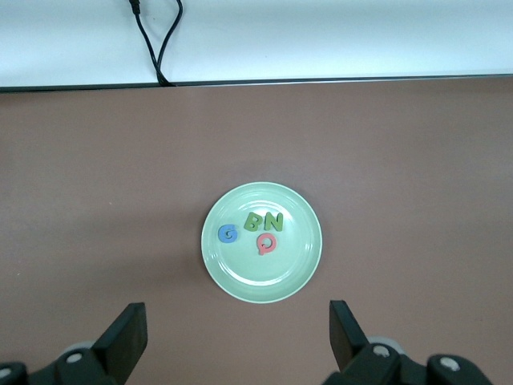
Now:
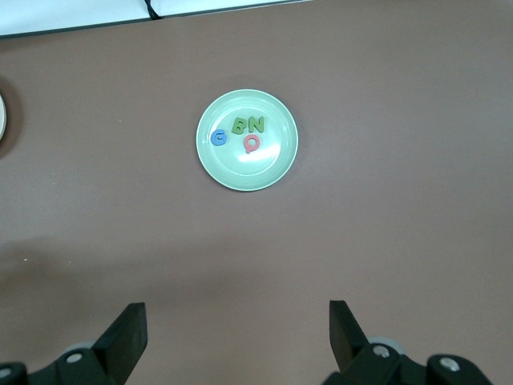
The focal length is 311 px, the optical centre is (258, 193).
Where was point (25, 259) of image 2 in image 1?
out of view
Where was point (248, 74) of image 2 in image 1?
[269, 161]
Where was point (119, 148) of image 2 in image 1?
[106, 236]
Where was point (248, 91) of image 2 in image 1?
[266, 183]
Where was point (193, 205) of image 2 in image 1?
[190, 312]
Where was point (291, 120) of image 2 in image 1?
[314, 220]
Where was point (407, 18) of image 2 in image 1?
[451, 112]
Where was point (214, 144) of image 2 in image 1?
[221, 241]
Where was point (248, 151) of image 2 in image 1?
[261, 252]
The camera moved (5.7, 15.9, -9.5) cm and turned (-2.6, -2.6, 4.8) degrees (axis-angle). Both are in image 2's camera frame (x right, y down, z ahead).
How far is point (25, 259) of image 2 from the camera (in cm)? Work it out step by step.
In image 1: out of view, so can't triangulate
Estimated depth: about 62.1 cm
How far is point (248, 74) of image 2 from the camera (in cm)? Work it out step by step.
In image 1: (269, 161)
Lens distortion: small
Corrected for the turn = (269, 161) rotated by (2.6, 2.6, -4.8) degrees = (280, 145)
Shift in y = 145 - 74 = 71 px
Pixels from centre = 145 - 193 = -48 px
Depth = (focal length * move down - pixels from centre * move ahead) / shift = (311 * 15.9 - (-48) * (-9.5)) / 71 = (4944.9 - 456) / 71 = 4488.9 / 71 = 63.2 cm
